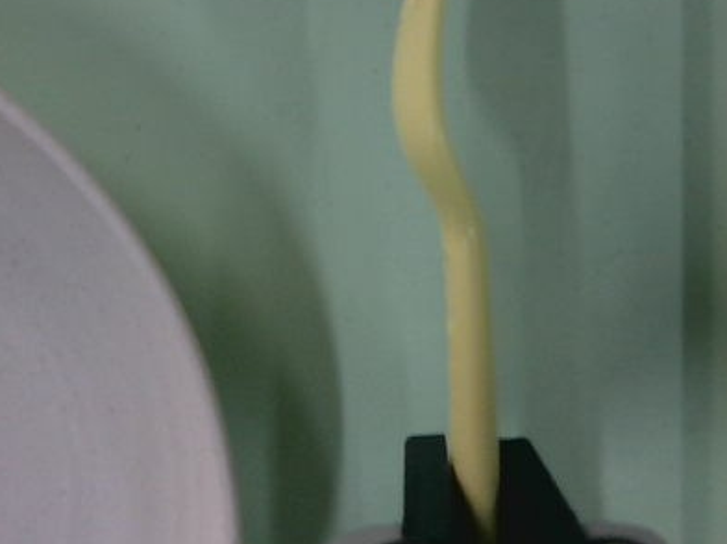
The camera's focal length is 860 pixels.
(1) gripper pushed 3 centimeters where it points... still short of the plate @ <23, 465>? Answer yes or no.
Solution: no
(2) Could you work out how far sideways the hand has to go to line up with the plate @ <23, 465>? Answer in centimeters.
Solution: left by 9.2
